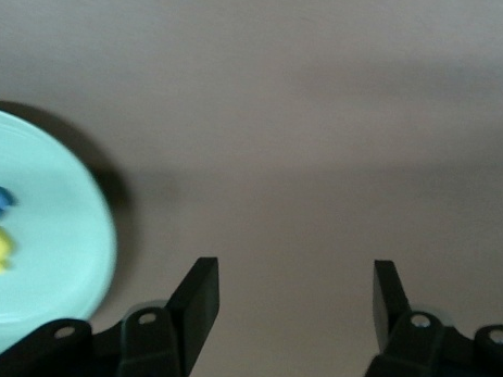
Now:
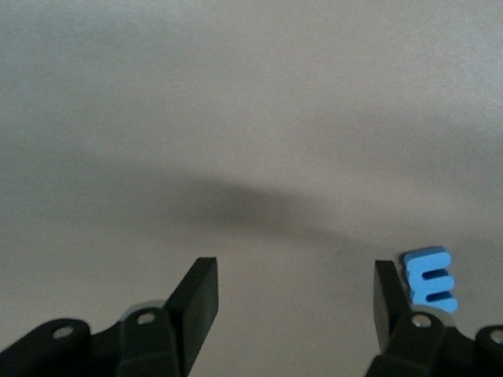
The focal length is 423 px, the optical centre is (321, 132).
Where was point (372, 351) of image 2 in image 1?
out of view
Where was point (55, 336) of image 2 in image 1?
on the gripper
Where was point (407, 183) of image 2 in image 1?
out of view
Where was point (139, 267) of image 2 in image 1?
[378, 219]
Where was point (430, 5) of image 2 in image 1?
out of view
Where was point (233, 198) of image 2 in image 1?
[428, 161]
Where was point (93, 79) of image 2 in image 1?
[336, 109]
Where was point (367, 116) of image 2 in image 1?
[501, 92]
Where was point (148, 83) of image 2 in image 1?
[369, 103]
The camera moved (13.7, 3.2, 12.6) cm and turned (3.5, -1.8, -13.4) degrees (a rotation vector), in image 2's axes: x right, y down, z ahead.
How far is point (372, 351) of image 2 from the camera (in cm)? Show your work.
Match in image 1: out of view, so can't triangulate
Depth by eye ≈ 24.2 cm
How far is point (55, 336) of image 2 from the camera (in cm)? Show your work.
Match in image 1: it moves with the camera, so can't triangulate
Depth by eye ≈ 10.2 cm
